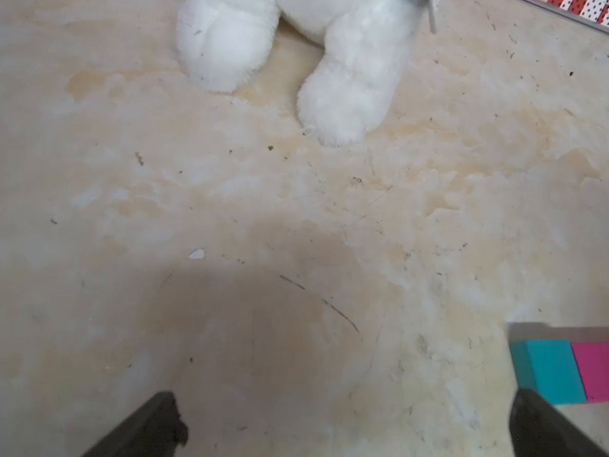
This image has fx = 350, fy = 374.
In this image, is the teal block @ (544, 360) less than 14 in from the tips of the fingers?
Yes
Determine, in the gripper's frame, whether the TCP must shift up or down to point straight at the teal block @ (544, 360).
Down
